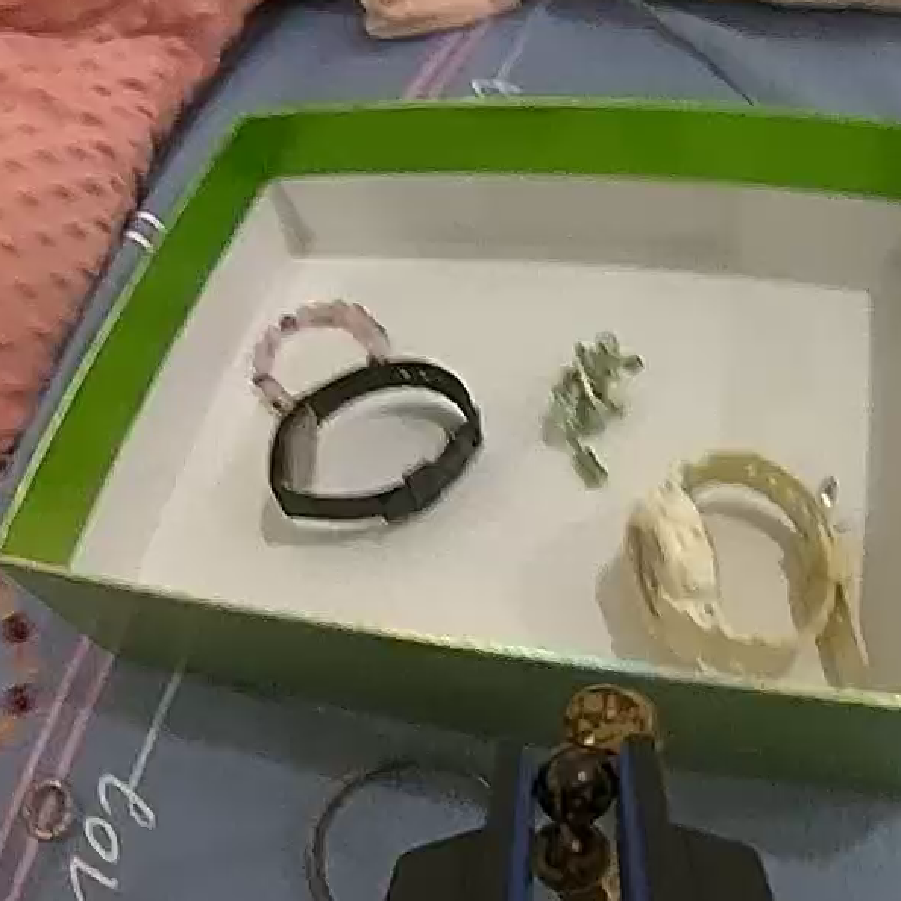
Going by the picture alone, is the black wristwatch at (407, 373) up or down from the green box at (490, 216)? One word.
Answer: Down.
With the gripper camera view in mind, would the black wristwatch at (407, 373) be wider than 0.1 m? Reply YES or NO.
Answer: NO.
